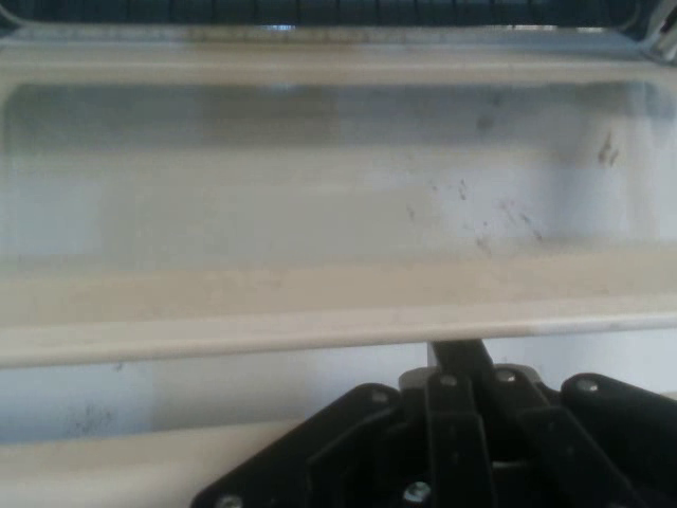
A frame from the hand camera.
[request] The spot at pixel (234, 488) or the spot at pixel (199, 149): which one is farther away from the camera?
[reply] The spot at pixel (199, 149)
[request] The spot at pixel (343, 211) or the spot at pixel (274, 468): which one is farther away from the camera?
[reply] The spot at pixel (343, 211)
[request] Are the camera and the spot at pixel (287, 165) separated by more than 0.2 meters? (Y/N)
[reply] Y
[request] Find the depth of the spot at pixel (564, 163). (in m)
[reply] Roughly 0.321 meters
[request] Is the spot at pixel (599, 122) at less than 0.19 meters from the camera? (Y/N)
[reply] N
